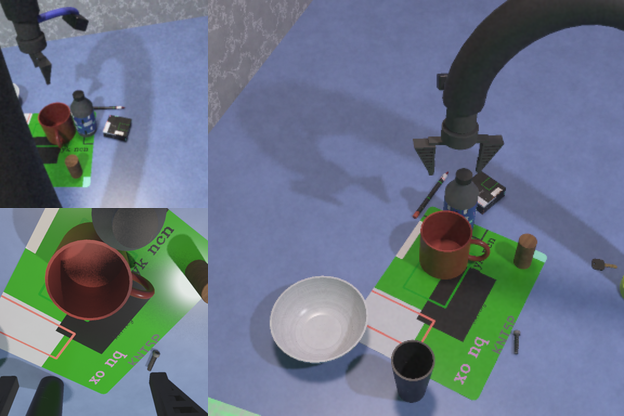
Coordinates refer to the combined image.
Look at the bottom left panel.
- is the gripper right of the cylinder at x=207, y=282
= no
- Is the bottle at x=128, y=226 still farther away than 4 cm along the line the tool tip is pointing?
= yes
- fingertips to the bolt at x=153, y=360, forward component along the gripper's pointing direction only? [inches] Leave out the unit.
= 8.9
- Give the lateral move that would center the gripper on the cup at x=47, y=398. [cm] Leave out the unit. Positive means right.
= -7.9
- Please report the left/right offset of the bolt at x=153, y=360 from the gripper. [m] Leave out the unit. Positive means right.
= 0.099
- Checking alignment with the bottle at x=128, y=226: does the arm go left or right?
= right
